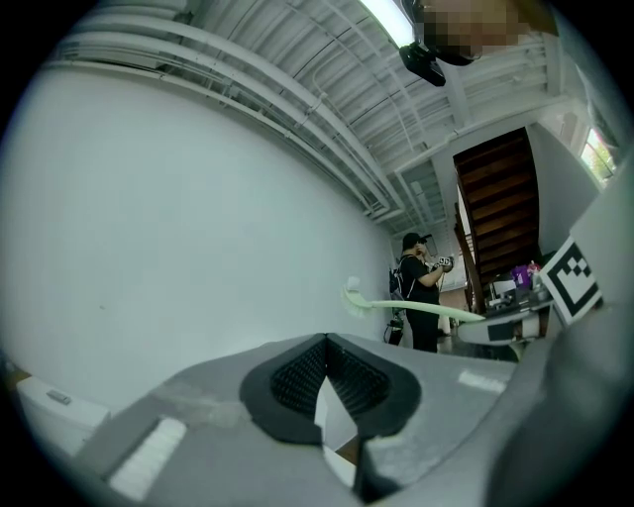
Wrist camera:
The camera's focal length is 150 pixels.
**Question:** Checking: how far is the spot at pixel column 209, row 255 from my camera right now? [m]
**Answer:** Roughly 0.553 m.

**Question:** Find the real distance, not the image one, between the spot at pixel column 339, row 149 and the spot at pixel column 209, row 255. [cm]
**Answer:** I get 136.4 cm.

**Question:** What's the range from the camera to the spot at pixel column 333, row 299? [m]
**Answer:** About 1.030 m from the camera.

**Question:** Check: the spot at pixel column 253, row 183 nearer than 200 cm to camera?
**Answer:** Yes.

